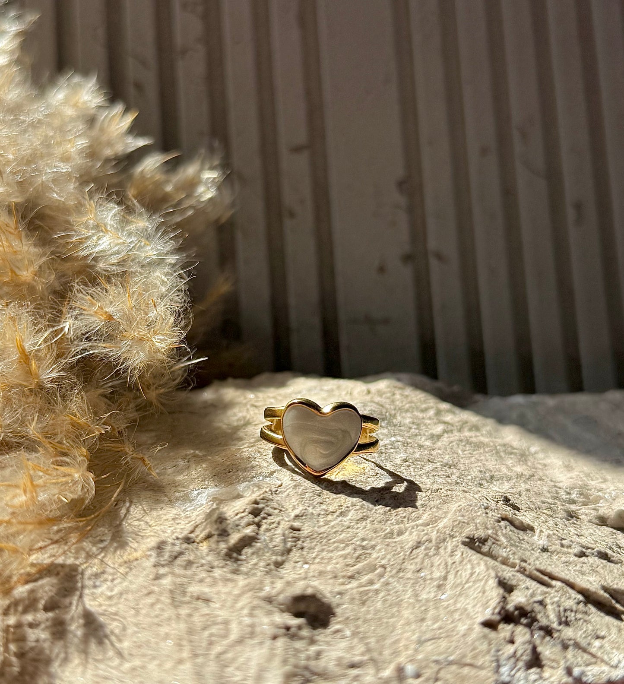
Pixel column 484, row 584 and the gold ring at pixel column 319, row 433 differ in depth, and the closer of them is pixel column 484, row 584.
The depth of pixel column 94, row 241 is 16 centimeters.
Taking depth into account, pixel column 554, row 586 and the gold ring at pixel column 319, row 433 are 4 centimeters apart.
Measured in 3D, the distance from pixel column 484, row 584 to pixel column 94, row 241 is 9 centimeters.
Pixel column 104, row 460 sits 15 centimeters from the camera.
